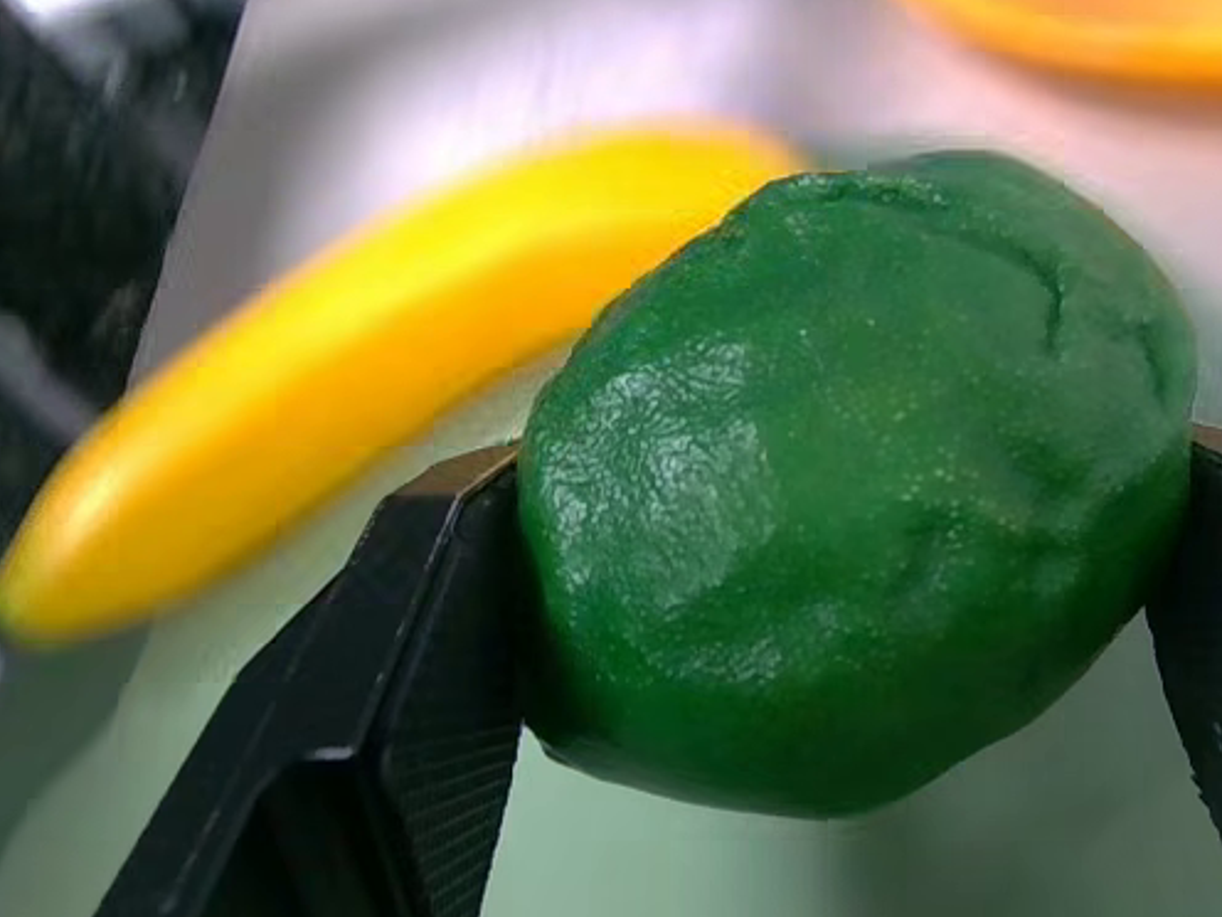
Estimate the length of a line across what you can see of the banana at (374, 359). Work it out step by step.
True size ≈ 3.4 cm
Edge pixels: (310, 265), (423, 430)
Apparent size = √((423 − 310)² + (430 − 265)²) = 200 px
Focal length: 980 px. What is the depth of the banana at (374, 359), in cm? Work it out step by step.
Depth = focal length × true size ÷ apparent size = 980 × 3.4 ÷ 200 = 16.7 cm
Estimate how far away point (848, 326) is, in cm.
7.3
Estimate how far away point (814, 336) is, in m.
0.073
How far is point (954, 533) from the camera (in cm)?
6.7
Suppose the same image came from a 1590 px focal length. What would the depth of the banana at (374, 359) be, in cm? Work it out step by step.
Depth = focal length × true size ÷ apparent size = 1590 × 3.4 ÷ 200 = 27.0 cm
